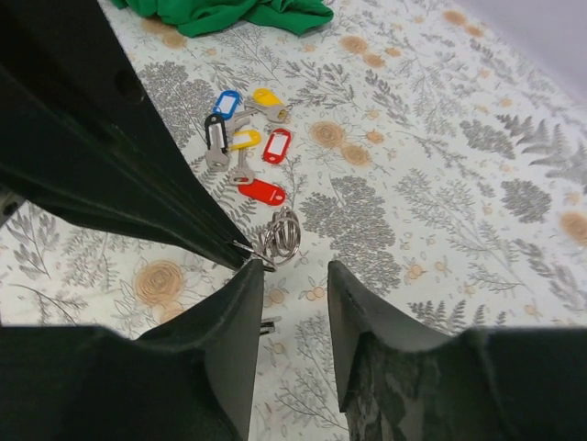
Q1. Placing a thin print of this photo face up on a lightbox and looking down, which side would the green cloth at (196, 17) appear on: right or left?
A1. Left.

Q2. Of two statements, 'the green cloth at (196, 17) is left of the centre' and 'the green cloth at (196, 17) is right of the centre', which is false, the second or the first?
A2. The second.

